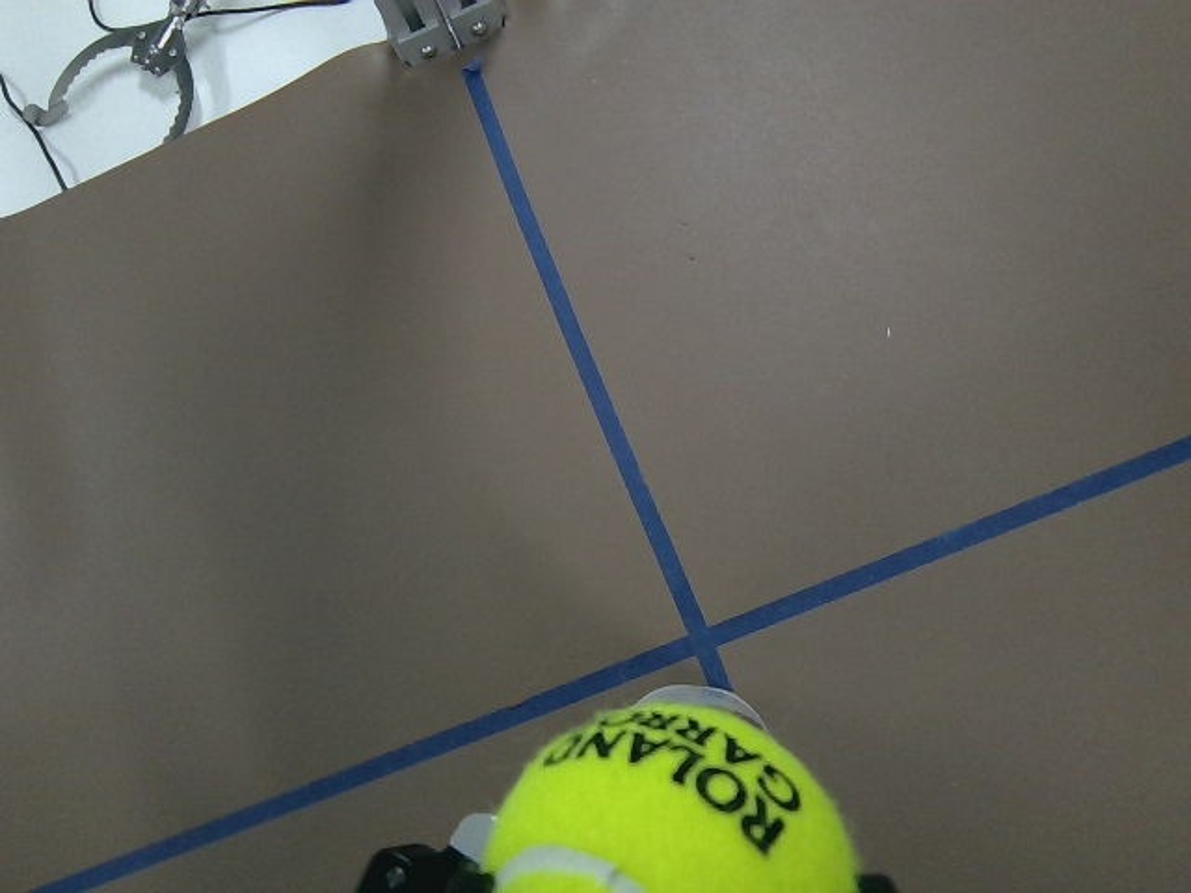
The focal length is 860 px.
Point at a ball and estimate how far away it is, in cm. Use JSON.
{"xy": [678, 819], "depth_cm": 13.7}
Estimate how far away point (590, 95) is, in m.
0.494
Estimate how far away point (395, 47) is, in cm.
50.0
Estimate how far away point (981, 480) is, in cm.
40.8
